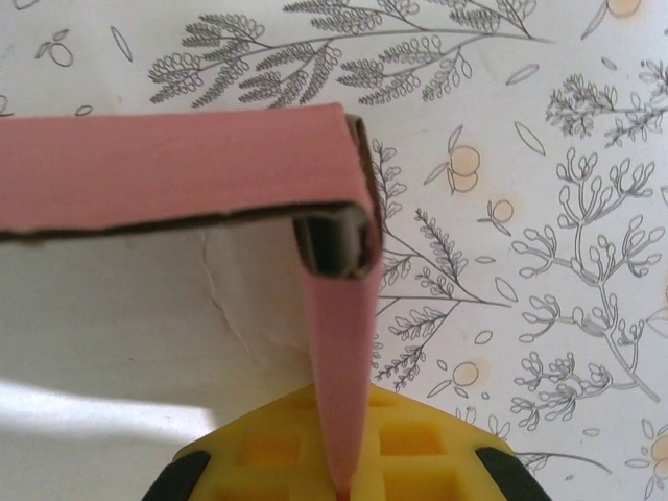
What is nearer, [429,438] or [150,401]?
[429,438]

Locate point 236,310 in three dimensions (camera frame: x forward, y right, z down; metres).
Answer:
(0.118, -0.029, 0.017)

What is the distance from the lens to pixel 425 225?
123mm

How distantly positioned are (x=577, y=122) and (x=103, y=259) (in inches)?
5.65

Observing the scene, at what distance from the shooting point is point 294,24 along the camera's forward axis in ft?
0.348

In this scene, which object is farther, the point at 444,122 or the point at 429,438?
the point at 444,122

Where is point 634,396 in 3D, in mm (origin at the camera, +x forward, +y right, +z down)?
(149, 110, 54)

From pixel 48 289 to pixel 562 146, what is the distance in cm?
15.4

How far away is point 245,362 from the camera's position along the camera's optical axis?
122 mm

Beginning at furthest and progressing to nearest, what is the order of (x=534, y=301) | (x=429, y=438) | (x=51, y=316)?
(x=534, y=301) > (x=51, y=316) > (x=429, y=438)

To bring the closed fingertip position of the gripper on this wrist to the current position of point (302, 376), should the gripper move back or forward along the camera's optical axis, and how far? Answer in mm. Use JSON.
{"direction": "forward", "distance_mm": 31}

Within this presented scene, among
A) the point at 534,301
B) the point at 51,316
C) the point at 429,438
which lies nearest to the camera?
the point at 429,438

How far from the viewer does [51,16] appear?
0.319 feet

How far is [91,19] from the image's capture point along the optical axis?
0.099 metres

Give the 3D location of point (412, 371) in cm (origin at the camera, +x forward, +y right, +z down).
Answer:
(13.2, 2.5, 3.9)

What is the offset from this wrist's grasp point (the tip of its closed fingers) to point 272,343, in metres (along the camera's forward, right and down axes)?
(0.028, -0.020, -0.008)

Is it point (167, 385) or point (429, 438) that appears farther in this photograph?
point (167, 385)

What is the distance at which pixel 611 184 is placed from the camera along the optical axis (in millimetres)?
130

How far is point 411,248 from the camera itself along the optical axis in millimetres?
124

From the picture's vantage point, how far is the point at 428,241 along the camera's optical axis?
0.124 meters

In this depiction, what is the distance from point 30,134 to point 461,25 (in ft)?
0.379

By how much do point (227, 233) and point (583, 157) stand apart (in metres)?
0.111

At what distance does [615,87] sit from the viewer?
0.406 feet

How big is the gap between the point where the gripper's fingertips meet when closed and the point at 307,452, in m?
0.027

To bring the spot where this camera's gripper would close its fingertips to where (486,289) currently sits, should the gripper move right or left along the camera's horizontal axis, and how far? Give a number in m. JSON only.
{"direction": "right", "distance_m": 0.047}

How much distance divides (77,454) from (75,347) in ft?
0.111

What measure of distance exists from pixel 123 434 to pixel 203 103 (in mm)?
98
